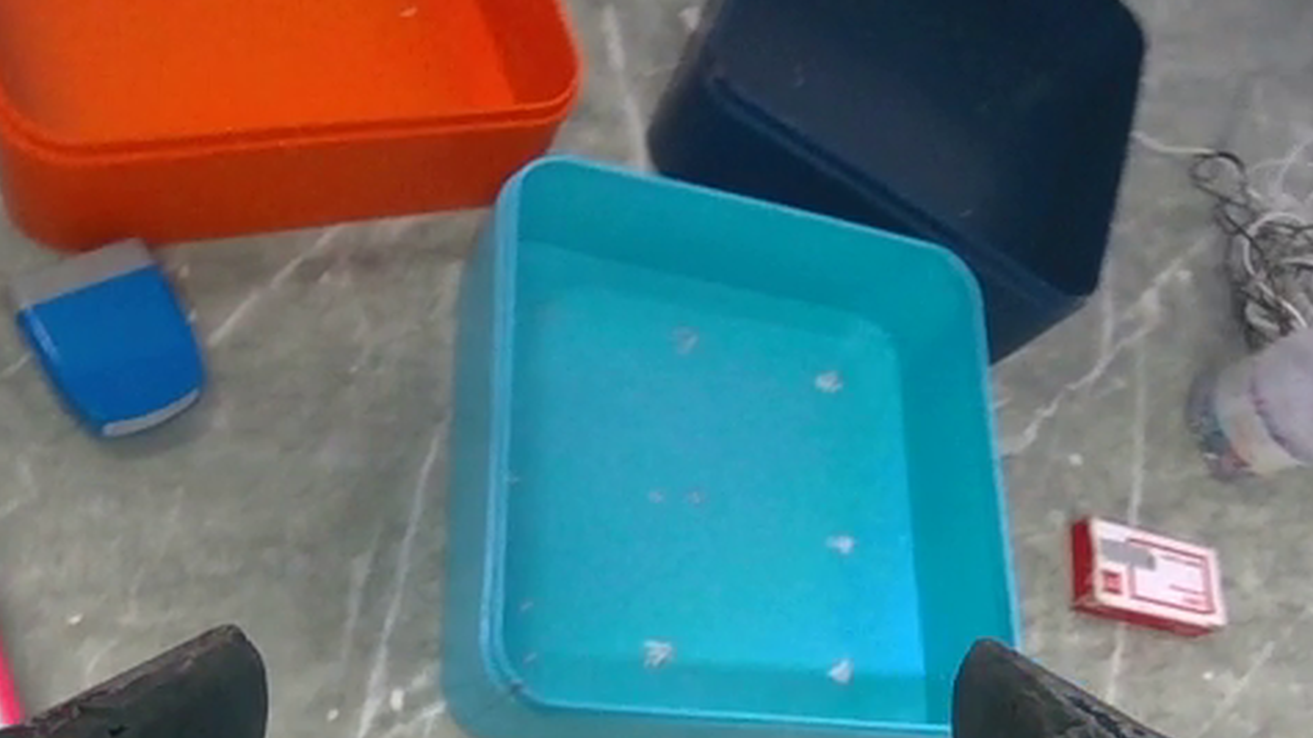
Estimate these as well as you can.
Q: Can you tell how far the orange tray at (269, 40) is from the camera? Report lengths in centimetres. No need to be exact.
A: 43 cm
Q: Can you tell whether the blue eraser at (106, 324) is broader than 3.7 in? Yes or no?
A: no
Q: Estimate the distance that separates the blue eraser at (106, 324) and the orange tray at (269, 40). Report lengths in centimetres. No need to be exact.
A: 14 cm
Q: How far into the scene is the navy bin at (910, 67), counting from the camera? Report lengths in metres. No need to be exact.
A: 0.56 m
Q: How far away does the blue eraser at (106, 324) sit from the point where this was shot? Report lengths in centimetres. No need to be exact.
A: 35 cm
